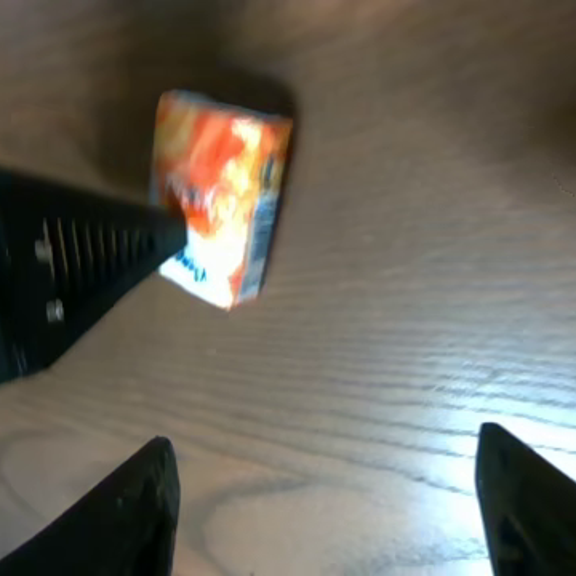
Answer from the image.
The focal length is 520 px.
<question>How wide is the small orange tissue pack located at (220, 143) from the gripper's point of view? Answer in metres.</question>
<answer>approximately 0.052 metres</answer>
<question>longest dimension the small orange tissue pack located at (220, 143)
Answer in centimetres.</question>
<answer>approximately 7.2 centimetres</answer>
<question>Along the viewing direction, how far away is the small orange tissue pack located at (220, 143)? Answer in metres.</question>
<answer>approximately 0.186 metres</answer>
